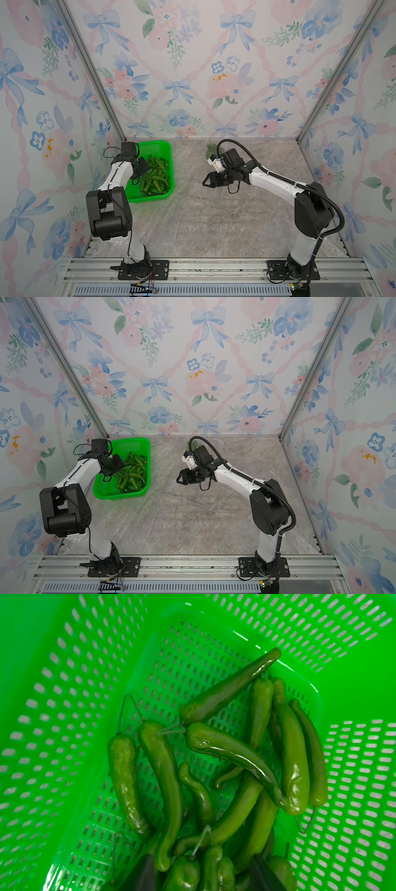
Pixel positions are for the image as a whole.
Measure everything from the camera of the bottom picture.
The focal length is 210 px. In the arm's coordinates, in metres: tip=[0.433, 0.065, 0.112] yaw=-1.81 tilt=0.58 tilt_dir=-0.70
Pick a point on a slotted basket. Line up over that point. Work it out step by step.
Slotted basket: pixel (40, 685)
Going straight down, the gripper lands at: (181, 823)
Gap right in the image ≈ -0.074 m
Gap up in the image ≈ 0.077 m
Image right, in the arm's axes = (cos(yaw), sin(yaw)) = (cos(-1.81), sin(-1.81)) = (-0.237, -0.972)
Image up, in the arm's axes = (-sin(yaw), cos(yaw)) = (0.972, -0.237)
Move = gap right × image right + gap up × image up = -0.074 × (-0.237, -0.972) + 0.077 × (0.972, -0.237) = (0.092, 0.054) m
Target = tip + move = (0.433, 0.065) + (0.092, 0.054) = (0.525, 0.119) m
Distance to move = √(0.092² + 0.054²) = 0.107 m
Lined up before the move (within 0.02 m)? 0.107 ≥ 0.02, so no
